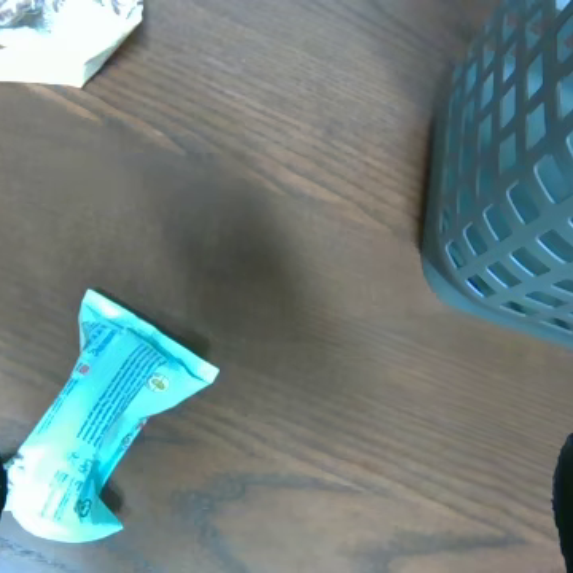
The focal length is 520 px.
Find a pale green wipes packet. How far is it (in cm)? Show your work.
Pixel: (137, 373)
Endpoints: (29, 531), (155, 328)
Size in the image = √((155 - 29)² + (531 - 328)²) = 239 px
Physical size ≈ 11.4 cm
Distance from the camera = focal length · physical size / size in the image = 520 · 11.4 / 239 = 24.8 cm
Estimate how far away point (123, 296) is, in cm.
31.3
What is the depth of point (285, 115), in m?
0.40
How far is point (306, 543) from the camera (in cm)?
28.8
